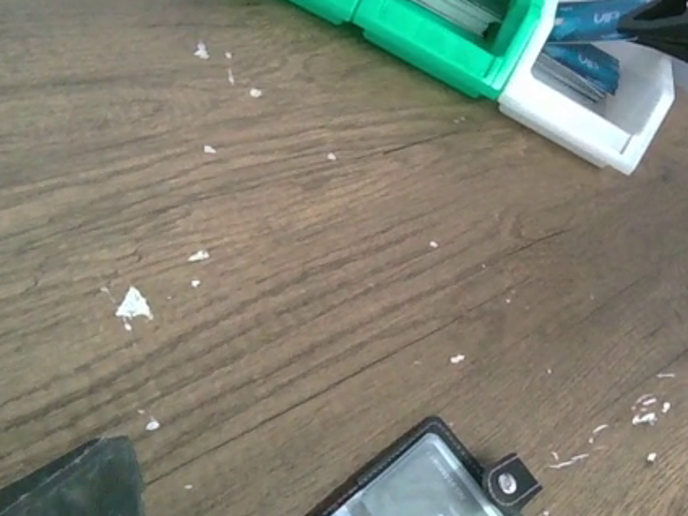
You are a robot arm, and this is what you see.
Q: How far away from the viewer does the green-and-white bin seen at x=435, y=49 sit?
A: 46.4 centimetres
